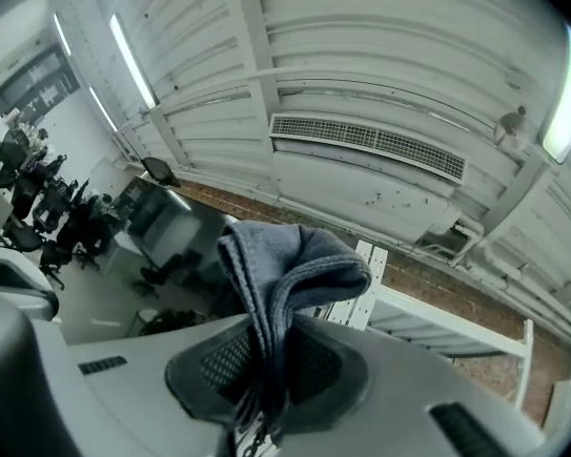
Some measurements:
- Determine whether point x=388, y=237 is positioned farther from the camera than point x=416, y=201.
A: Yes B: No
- A
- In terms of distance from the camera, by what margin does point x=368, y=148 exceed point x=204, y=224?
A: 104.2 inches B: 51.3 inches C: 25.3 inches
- C
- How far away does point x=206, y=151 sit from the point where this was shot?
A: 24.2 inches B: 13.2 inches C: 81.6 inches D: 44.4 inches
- C
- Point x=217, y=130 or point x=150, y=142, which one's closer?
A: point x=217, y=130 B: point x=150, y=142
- A
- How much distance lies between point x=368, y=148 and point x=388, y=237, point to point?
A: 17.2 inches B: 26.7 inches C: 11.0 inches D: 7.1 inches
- B
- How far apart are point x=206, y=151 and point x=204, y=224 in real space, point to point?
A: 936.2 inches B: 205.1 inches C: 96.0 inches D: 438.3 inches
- C
